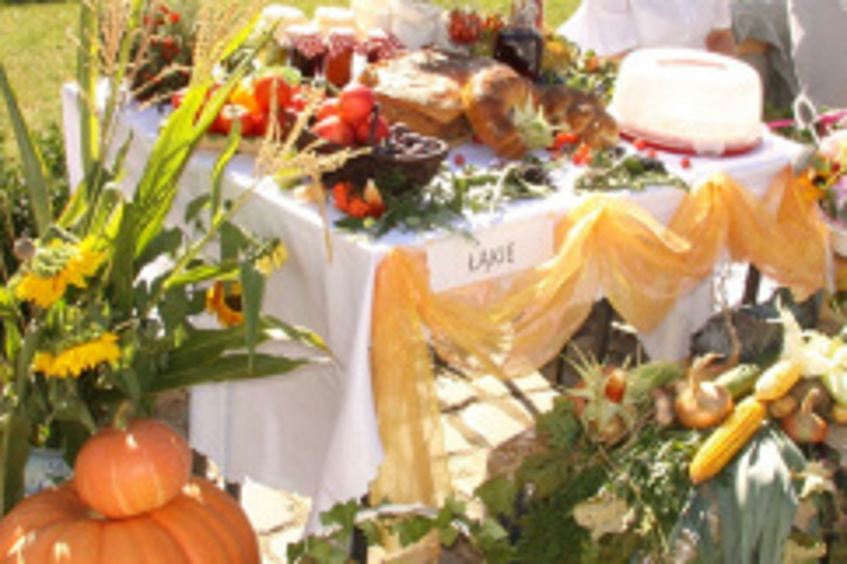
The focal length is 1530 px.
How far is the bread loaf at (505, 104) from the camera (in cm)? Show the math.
Edge pixels: (501, 63), (501, 157)
Actual size ~ 23.9 cm
Apparent size = 157 - 63 = 94 px
Depth = focal length * actual size / apparent size = 1530 * 23.9 / 94 = 389.0 cm
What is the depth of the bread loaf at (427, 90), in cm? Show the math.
Edge pixels: (375, 63), (488, 63)
Actual size ~ 28.9 cm
Apparent size = 488 - 375 = 113 px
Depth = focal length * actual size / apparent size = 1530 * 28.9 / 113 = 391.3 cm
